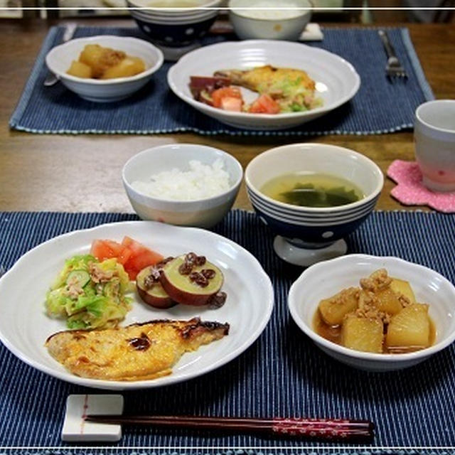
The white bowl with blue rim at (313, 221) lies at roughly 1.04 m from the camera.
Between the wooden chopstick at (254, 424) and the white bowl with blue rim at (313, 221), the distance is 0.21 m.
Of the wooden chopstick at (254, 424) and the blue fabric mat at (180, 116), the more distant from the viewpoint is the blue fabric mat.
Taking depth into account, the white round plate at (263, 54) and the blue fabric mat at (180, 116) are 0.18 m apart.
